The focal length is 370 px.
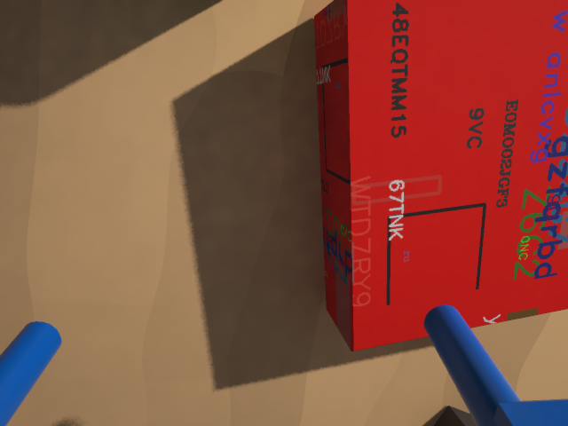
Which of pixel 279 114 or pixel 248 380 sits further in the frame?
pixel 248 380

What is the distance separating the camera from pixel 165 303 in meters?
0.18

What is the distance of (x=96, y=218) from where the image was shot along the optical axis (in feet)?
0.53

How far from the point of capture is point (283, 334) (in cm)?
19.6

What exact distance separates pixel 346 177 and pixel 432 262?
54mm

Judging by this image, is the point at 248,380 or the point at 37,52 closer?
the point at 37,52

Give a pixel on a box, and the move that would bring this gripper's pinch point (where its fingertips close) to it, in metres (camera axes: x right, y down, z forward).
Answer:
(442, 161), offset (0.073, -0.053, 0.035)

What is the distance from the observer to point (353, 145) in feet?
0.45

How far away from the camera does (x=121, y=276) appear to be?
170 millimetres

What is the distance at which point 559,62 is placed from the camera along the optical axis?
0.14m

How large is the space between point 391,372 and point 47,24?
235mm

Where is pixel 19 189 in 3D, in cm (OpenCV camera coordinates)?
(-10.7, -1.0, 15.2)

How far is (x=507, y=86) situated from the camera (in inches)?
5.58

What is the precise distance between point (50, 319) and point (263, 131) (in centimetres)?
12.8

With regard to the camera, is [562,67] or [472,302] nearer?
[562,67]

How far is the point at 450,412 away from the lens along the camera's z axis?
23.0cm

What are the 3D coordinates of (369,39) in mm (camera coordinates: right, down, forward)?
(29, -59, 127)

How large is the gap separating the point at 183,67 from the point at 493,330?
223 millimetres
